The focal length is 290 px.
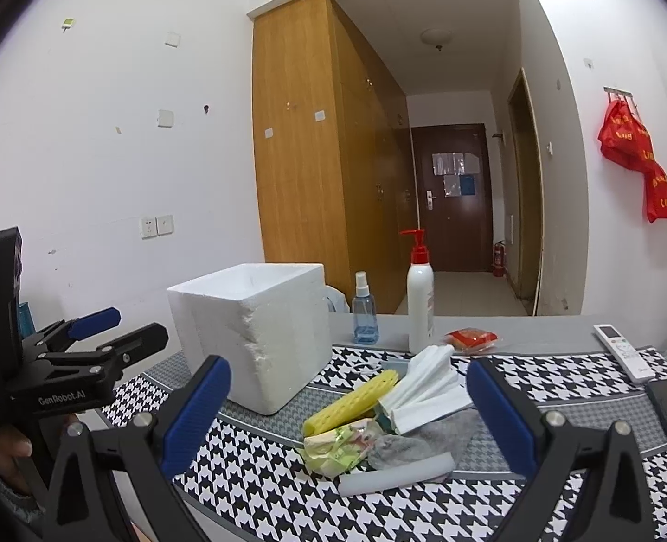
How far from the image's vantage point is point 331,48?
131.0cm

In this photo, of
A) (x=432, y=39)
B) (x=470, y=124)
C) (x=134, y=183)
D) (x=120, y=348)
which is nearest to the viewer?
(x=120, y=348)

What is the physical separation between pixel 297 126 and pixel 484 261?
3.093m

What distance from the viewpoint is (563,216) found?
4.011ft

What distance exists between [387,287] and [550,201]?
1436mm

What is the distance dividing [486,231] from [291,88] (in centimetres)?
305.8

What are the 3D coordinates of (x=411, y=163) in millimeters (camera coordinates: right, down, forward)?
(1014, -1430, 3479)

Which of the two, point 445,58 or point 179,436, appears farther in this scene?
point 445,58

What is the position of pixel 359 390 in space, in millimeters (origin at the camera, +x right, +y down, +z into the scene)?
(26, 126, 279)

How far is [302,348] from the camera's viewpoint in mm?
378

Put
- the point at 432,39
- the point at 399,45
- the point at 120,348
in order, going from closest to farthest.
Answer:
the point at 120,348 < the point at 432,39 < the point at 399,45

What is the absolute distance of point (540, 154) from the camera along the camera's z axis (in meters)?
1.492

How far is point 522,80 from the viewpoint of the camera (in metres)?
1.455

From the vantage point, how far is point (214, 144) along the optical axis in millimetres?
1374

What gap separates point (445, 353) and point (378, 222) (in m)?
1.828

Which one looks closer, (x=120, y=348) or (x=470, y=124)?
(x=120, y=348)

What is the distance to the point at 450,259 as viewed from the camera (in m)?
3.683

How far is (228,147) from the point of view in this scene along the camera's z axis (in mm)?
1469

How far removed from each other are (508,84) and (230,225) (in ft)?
8.979

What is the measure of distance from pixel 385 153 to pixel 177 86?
5.767 feet

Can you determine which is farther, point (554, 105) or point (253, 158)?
point (253, 158)

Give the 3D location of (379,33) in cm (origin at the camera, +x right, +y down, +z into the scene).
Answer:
(36.8, -210.8, 183.7)

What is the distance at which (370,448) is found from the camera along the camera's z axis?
244 mm
